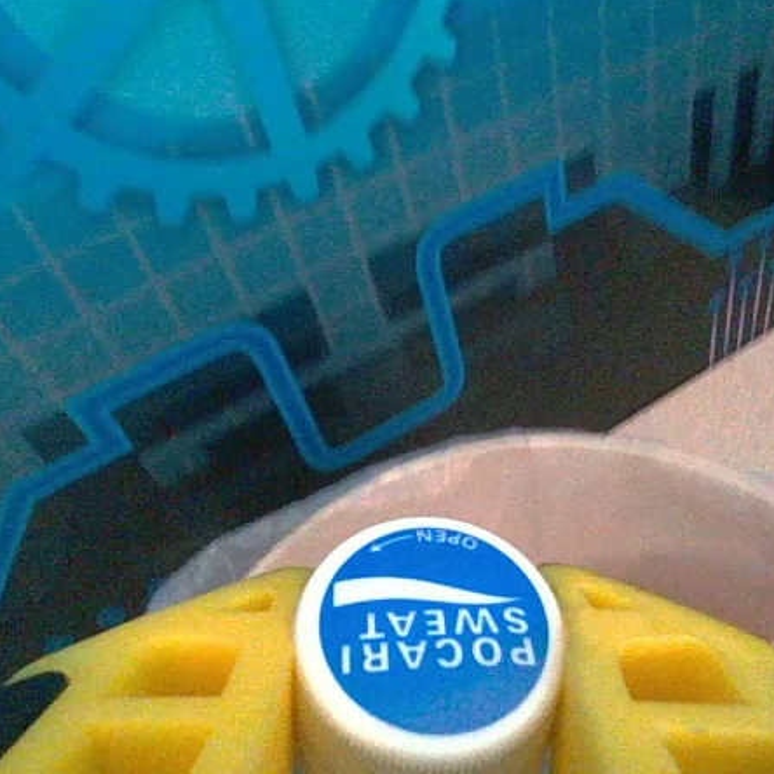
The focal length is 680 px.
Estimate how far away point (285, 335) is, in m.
0.41
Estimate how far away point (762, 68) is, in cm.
48.8
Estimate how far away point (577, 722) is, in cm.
6.8
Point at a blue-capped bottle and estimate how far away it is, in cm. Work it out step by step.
Position in the image: (429, 633)
Edges: (295, 645), (562, 645)
Size in the image = 562 − 295 = 267 px
Physical size ≈ 2.8 cm
Distance = focal length × physical size ÷ size in the image = 680 × 2.8 ÷ 267 = 7.1 cm
